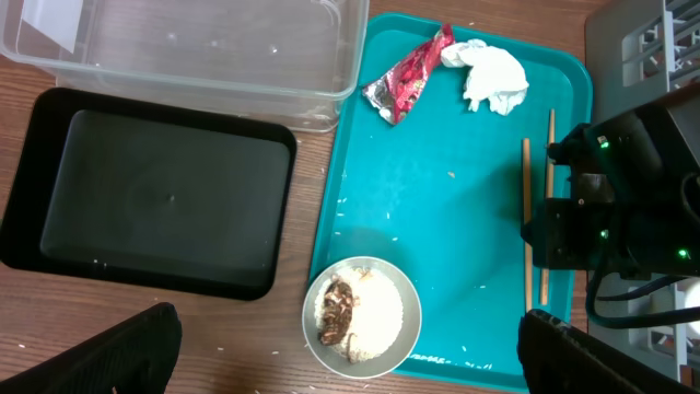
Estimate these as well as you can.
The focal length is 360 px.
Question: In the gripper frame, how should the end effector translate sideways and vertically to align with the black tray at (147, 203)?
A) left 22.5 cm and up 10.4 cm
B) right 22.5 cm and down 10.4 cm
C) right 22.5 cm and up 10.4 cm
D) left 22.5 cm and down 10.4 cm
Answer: D) left 22.5 cm and down 10.4 cm

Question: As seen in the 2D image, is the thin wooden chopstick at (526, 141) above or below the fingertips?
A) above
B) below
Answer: A) above

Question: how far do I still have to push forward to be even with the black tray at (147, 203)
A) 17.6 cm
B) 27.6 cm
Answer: B) 27.6 cm

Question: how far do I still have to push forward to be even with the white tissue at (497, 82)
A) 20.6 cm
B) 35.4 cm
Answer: B) 35.4 cm

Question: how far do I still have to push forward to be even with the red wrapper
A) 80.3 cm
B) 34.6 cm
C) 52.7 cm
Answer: B) 34.6 cm

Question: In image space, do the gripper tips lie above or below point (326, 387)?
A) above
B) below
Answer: A) above

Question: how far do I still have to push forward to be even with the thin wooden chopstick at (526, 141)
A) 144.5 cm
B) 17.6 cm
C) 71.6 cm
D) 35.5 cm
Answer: D) 35.5 cm

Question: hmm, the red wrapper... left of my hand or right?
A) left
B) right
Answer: B) right

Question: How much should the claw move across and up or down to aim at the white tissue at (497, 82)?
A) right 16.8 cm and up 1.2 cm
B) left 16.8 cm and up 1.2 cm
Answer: A) right 16.8 cm and up 1.2 cm

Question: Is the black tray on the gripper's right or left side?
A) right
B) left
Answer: B) left

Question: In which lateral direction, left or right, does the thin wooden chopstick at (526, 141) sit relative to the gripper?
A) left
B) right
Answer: B) right

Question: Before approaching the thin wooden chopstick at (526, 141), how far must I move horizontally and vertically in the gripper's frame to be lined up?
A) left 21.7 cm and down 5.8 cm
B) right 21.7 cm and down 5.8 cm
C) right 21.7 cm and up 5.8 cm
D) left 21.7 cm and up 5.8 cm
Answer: B) right 21.7 cm and down 5.8 cm

